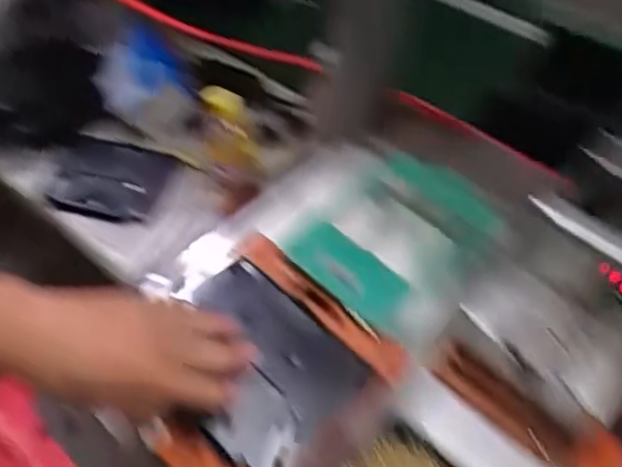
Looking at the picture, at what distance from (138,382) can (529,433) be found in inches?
12.93

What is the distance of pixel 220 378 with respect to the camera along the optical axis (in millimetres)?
474

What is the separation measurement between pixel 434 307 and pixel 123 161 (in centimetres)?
60.1

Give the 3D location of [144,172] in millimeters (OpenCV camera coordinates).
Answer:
(-254, -93, 943)

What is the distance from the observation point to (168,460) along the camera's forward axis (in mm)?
467

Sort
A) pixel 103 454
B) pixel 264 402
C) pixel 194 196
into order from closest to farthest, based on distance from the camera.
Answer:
pixel 264 402, pixel 103 454, pixel 194 196

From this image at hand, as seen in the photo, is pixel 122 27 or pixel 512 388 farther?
pixel 122 27

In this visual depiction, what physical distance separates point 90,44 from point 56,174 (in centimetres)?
21.8

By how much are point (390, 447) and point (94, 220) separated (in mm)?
584

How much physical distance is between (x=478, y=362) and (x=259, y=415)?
200 mm

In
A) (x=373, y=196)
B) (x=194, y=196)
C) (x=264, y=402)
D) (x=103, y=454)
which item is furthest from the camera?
(x=194, y=196)

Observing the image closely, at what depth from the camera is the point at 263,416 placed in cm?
48.5

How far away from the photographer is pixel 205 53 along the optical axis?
1081mm

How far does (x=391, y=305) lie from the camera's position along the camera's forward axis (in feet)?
1.761

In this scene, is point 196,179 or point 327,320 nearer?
point 327,320

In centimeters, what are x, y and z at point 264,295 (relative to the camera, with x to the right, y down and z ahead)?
(-4.2, 5.6, 56.1)

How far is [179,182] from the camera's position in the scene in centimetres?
92.9

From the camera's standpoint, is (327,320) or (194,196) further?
(194,196)

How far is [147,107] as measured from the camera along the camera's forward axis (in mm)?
958

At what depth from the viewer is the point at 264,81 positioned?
1053 mm

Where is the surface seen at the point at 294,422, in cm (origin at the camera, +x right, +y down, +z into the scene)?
(-1.3, 14.7, 48.1)

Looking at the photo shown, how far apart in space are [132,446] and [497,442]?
30.9 cm

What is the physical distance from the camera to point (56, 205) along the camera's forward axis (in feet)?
2.931
